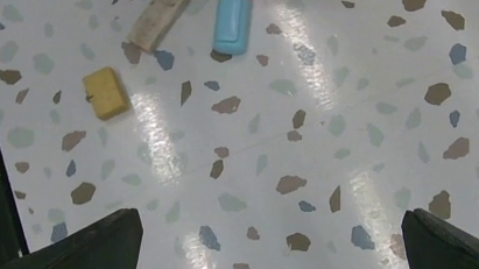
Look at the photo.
Q1. Can the hand, opened 6 cm, get around the yellow eraser at (x=105, y=93)? Reply YES or NO.
A1. YES

Q2. What's the depth of the beige eraser at (x=157, y=13) in this frame?
A2. 33.1 cm

Q3. Estimate the real-world distance between the yellow eraser at (x=105, y=93) and the beige eraser at (x=157, y=13).
A3. 7.0 cm

Q4. Please report the distance between the lens and the yellow eraser at (x=105, y=93).
A4. 32.4 cm

